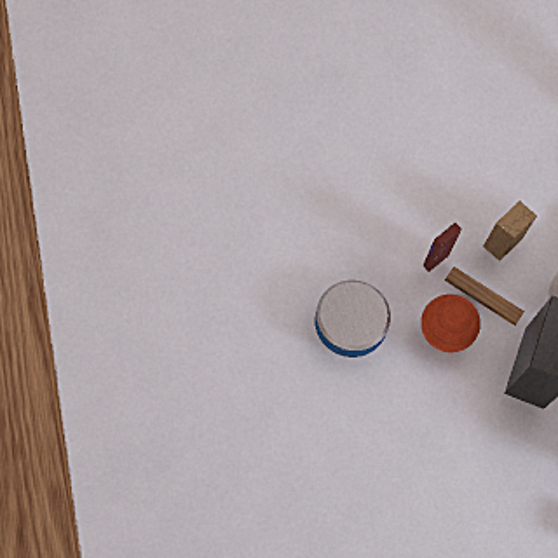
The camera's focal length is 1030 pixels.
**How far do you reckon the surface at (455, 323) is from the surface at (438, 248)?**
0.088 m

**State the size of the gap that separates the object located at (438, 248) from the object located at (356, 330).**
0.072 m

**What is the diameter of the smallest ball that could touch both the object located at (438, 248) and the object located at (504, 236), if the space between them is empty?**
0.044 m

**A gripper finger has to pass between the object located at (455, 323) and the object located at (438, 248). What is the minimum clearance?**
0.043 m

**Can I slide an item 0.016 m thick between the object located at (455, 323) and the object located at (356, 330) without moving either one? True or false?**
True

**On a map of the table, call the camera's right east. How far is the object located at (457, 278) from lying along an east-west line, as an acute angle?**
35°

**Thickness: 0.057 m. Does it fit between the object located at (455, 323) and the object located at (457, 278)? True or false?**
False

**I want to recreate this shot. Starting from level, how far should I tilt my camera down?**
69°

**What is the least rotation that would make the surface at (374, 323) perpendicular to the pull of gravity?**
1°

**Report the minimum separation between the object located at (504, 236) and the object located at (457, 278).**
0.041 m

